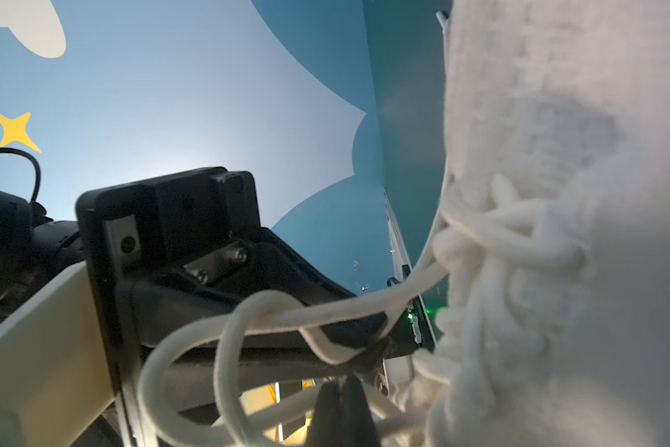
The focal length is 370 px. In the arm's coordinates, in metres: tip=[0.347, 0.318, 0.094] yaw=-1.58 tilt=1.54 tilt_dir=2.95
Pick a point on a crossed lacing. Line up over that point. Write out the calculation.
Crossed lacing: pixel (477, 246)
Going straight down, the gripper lands at: (333, 397)
Gap right in the picture ≈ -0.038 m (measured parallel to the ground, though from here the point appears right of the landing spot)
Gap up in the picture ≈ 0.008 m
Picture right, in the arm's axes = (cos(yaw), sin(yaw)) = (cos(-1.58), sin(-1.58)) = (-0.009, -1.000)
Picture up, in the arm's axes = (-sin(yaw), cos(yaw)) = (1.000, -0.009)
Move = gap right × picture right + gap up × picture up = -0.038 × (-0.009, -1.000) + 0.008 × (1.000, -0.009) = (0.008, 0.038) m
New position = tip + move = (0.347, 0.318) + (0.008, 0.038) = (0.355, 0.356) m
Length of the move = √(0.008² + 0.038²) = 0.039 m
Lined up before the move (within 0.02 m)? 0.039 ≥ 0.02, so no
